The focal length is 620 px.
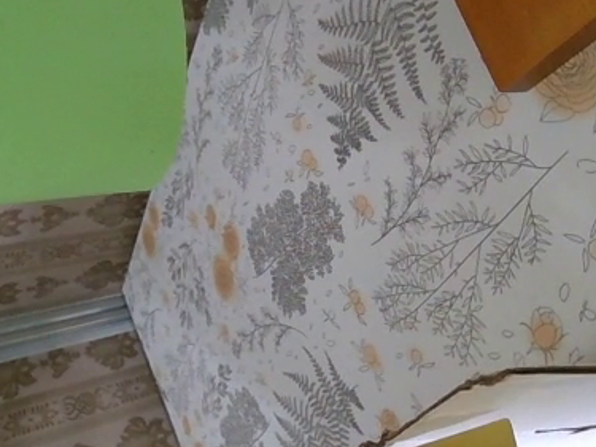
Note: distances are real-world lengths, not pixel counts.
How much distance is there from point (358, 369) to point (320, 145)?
147 millimetres

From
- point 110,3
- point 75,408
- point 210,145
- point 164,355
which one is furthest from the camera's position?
point 75,408

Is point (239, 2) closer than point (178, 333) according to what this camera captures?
Yes

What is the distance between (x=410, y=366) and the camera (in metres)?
0.357

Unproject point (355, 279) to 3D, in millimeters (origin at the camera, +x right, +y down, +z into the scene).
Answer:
(36, 35, 390)

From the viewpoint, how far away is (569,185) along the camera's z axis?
0.258 metres

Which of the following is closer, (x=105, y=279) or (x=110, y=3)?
(x=110, y=3)

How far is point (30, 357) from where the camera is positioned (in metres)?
0.798

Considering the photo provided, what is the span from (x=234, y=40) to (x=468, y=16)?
0.241 metres

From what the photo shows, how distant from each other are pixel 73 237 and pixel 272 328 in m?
0.331

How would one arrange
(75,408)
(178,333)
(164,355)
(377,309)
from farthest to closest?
(75,408) > (164,355) > (178,333) > (377,309)

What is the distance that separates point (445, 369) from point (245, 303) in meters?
0.226

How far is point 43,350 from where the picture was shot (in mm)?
806

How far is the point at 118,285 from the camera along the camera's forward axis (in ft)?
2.749

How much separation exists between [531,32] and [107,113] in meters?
0.174

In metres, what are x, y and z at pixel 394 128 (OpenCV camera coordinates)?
(0.053, -0.052, 0.340)

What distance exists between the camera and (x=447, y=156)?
31.2 centimetres

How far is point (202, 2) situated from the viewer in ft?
1.680

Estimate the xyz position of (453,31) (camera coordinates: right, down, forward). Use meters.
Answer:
(0.074, -0.091, 0.296)

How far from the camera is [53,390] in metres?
0.784

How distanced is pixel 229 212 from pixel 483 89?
0.277 metres

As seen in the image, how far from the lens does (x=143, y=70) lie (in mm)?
143

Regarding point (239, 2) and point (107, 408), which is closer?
point (239, 2)
